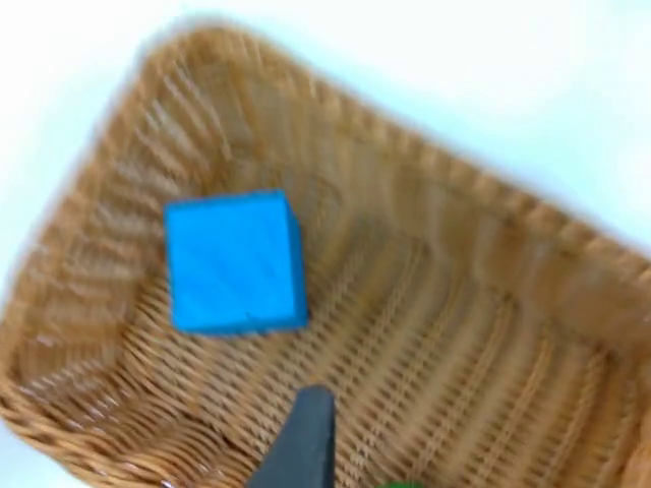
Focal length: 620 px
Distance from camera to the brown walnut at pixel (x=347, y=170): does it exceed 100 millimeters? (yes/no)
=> I can't find the brown walnut in this picture.
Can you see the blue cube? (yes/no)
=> yes
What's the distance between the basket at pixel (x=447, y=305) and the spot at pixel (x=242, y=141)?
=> 132 millimeters
